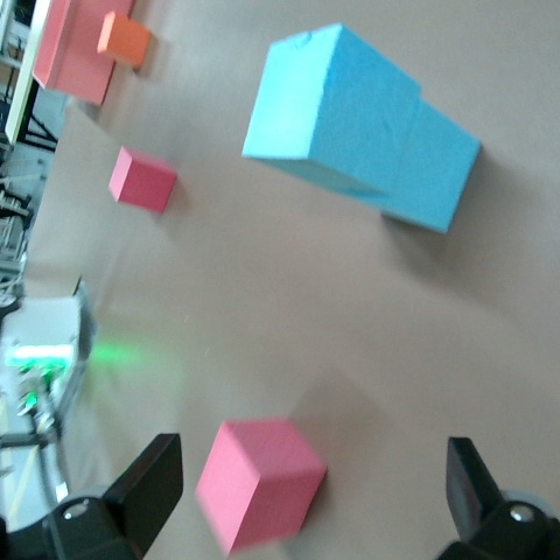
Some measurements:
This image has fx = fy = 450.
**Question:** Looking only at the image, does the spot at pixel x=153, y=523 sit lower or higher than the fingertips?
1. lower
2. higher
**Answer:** 1

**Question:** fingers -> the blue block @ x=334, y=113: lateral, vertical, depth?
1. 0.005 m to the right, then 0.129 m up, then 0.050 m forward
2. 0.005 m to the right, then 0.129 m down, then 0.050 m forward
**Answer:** 1

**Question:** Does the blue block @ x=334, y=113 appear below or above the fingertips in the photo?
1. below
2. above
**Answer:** 2

